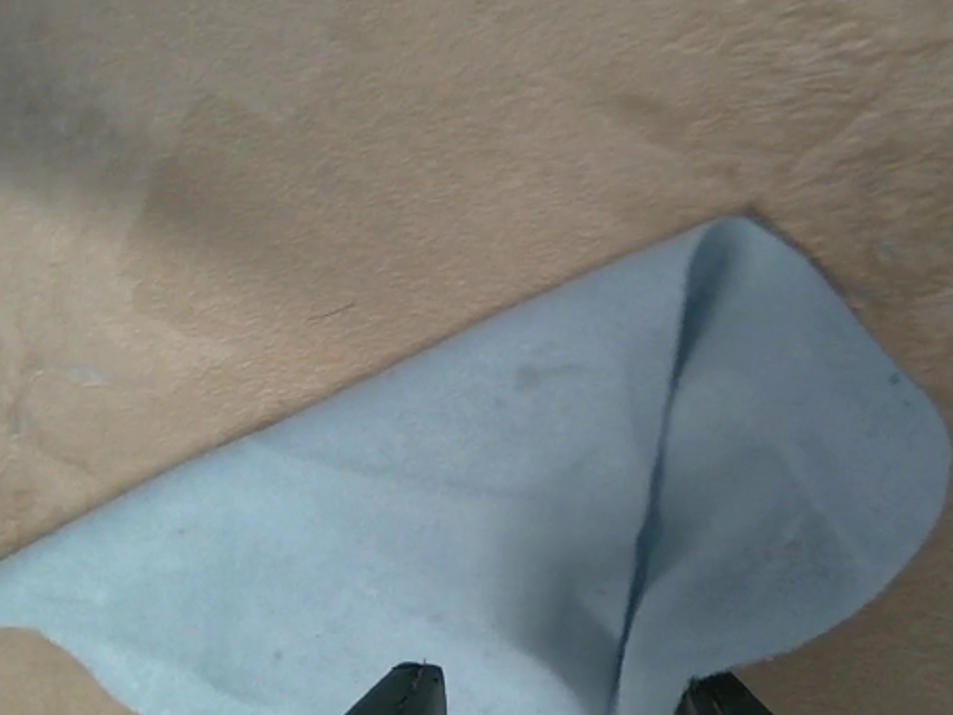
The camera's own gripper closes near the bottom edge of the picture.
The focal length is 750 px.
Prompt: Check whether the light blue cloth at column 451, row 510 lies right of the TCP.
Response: Nope

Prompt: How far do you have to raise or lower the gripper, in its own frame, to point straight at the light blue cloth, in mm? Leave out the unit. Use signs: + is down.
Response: -15

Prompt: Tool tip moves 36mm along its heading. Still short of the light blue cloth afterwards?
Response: Nope

